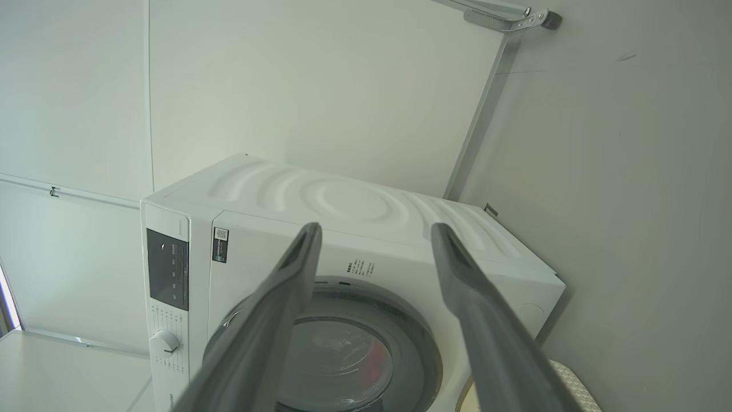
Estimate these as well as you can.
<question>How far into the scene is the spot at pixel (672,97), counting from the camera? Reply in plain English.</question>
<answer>Estimated at 427 mm.</answer>
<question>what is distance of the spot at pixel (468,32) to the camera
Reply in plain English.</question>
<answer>Close to 889 mm.</answer>
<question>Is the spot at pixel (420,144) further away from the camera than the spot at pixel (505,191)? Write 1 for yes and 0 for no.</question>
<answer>1</answer>
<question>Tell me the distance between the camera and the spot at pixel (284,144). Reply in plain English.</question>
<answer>That's 1008 mm.</answer>
